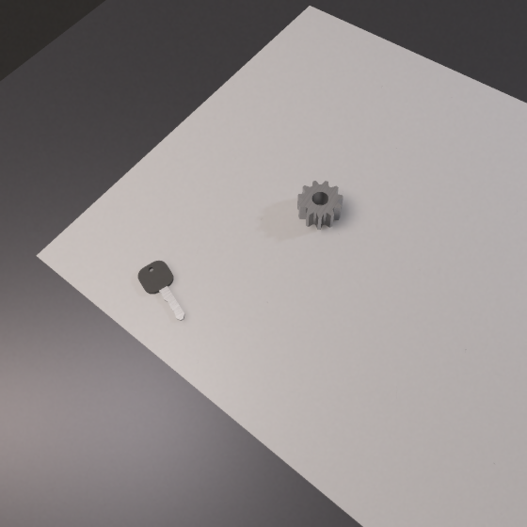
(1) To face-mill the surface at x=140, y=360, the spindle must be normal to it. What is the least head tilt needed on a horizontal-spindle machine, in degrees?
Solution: 90°
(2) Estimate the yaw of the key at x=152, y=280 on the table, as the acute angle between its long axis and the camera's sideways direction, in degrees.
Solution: 57°
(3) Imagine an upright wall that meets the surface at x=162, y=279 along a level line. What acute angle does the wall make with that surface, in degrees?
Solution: 90°
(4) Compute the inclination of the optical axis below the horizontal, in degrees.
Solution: 63°
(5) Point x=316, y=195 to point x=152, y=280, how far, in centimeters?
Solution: 15.2 cm
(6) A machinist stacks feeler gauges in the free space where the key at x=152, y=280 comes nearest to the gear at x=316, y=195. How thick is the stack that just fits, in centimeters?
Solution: 11.6 cm
